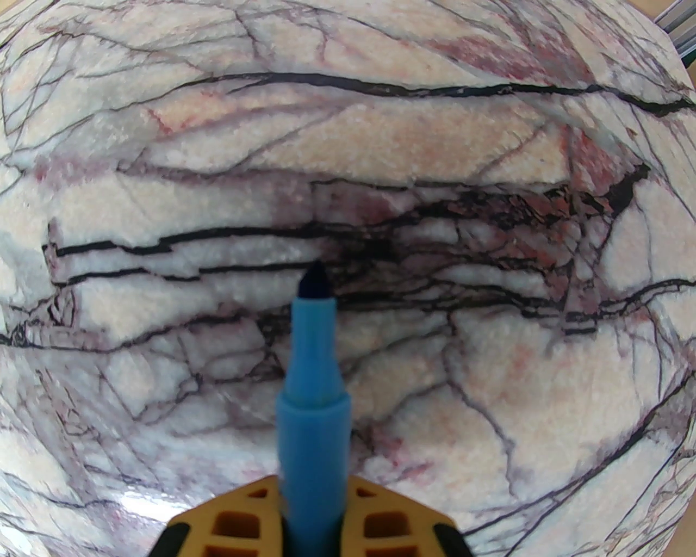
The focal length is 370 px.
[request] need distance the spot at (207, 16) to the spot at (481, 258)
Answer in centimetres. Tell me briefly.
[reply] About 14.3 centimeters, straight-line.
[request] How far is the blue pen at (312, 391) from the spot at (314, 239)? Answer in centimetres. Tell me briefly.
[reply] roughly 5.6 centimeters
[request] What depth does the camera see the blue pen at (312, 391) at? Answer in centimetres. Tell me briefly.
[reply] I'd estimate 6.8 centimeters.
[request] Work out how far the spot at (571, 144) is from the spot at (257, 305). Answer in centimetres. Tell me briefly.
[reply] 13.9 centimeters
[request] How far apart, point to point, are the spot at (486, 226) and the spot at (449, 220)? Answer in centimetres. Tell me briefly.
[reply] About 1.4 centimeters.
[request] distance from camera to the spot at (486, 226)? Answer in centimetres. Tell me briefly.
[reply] Around 11.2 centimeters.
